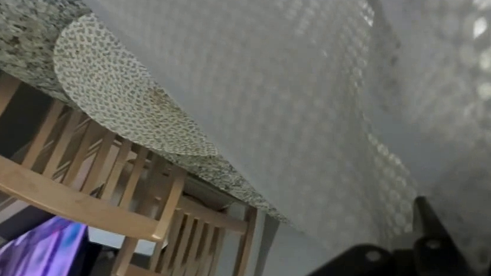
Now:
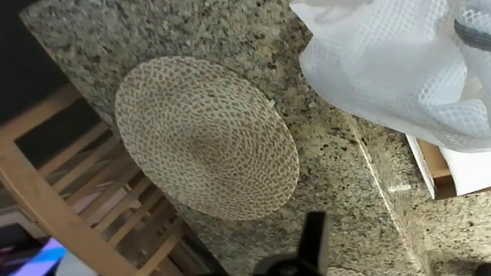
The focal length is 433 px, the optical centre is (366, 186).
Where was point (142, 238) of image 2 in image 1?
[151, 185]
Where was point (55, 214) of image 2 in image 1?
[58, 198]
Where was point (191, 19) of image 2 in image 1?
out of view
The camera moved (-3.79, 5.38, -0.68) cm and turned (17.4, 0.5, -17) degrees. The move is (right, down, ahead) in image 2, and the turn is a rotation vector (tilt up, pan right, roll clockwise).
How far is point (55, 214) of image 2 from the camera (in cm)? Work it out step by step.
In image 1: (58, 198)
Lens distortion: small
Without the rotation = (58, 198) rotated by (-17.4, -0.5, 17) degrees = (36, 236)
Disparity in y = 236 - 214 = 22 px
Pixels from centre = 236 - 186 = 50 px
Depth = (focal length × move down - pixels from centre × move ahead) / disparity = (433 × 5.38 - 50 × (-0.68)) / 22 = (2329.54 - (-34)) / 22 = 2363.54 / 22 = 107.4 cm
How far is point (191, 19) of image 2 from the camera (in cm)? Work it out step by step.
In image 1: out of view, so can't triangulate
Estimated depth ≈ 73.8 cm
